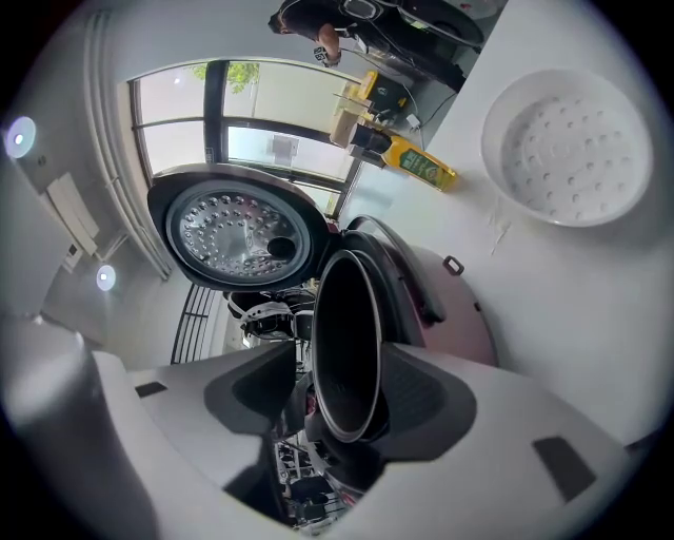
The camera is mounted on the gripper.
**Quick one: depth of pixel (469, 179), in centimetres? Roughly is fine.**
21 centimetres

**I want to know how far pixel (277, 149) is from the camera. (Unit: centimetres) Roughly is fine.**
217 centimetres

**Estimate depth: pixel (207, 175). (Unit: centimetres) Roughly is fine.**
13 centimetres

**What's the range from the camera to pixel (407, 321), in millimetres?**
101 millimetres

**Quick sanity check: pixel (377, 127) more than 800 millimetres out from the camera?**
yes

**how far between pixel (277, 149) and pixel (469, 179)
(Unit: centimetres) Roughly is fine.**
292 centimetres

